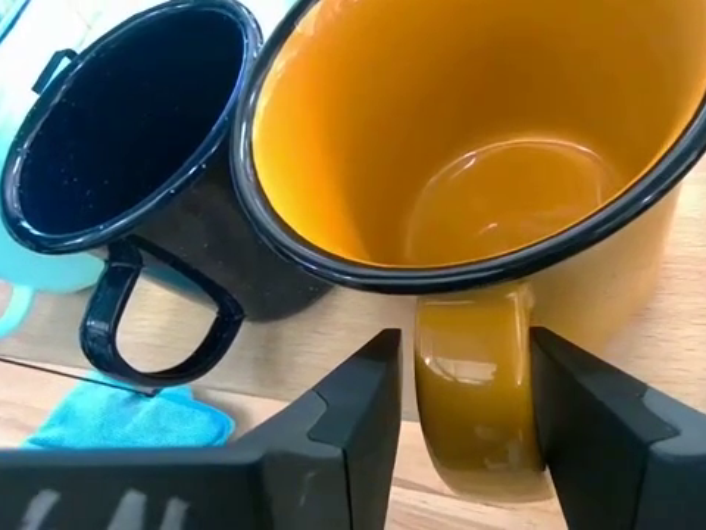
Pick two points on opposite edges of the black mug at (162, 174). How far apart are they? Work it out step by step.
True size ≈ 11.7 cm
Endpoints: (85, 51), (252, 318)
Size in the image = √((252 − 85)² + (318 − 51)²) = 315 px
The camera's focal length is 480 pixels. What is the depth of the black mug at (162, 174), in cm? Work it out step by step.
Depth = focal length × true size ÷ size in the image = 480 × 11.7 ÷ 315 = 17.8 cm
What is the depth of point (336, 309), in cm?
20.0
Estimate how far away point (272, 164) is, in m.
0.117
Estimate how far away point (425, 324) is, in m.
0.093
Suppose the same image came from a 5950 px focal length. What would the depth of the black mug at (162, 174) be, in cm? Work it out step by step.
Depth = focal length × true size ÷ size in the image = 5950 × 11.7 ÷ 315 = 221.0 cm
